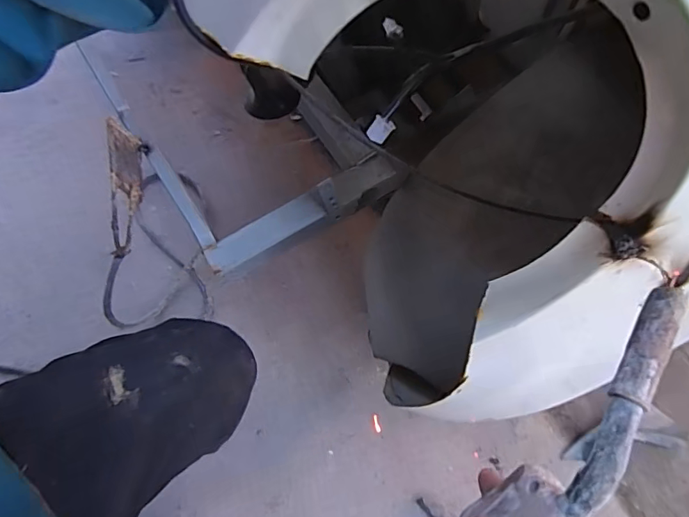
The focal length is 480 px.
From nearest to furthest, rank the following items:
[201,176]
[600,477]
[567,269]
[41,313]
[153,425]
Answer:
[600,477] < [567,269] < [153,425] < [41,313] < [201,176]

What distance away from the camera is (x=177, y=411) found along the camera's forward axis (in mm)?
556

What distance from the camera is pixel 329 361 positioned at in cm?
97.3

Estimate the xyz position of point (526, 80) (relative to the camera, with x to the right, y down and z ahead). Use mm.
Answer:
(205, -199, 539)

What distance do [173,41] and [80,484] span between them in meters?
1.154

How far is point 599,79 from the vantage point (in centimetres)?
49.7

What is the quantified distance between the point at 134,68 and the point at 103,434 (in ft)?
3.440

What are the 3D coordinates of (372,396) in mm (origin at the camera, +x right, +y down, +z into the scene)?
(56, 272, 953)

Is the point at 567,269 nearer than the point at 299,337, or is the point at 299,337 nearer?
the point at 567,269

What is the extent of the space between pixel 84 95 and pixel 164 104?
0.205 m

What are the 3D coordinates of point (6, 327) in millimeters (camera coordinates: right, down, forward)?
(-623, 128, 897)

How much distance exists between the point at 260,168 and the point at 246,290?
0.341 metres

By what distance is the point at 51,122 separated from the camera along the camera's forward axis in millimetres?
1165

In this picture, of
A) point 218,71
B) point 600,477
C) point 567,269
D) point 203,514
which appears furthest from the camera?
point 218,71

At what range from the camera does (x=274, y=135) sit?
1.245 meters

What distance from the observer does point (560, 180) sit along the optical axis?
0.522 metres

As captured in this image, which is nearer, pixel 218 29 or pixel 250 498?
pixel 218 29

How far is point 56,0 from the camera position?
11.75 inches

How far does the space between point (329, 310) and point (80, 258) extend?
53.0 centimetres

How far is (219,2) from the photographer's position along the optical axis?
1.056 feet

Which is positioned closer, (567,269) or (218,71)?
(567,269)

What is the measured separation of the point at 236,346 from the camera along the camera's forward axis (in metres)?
0.635

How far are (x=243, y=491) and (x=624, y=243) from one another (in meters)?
0.769
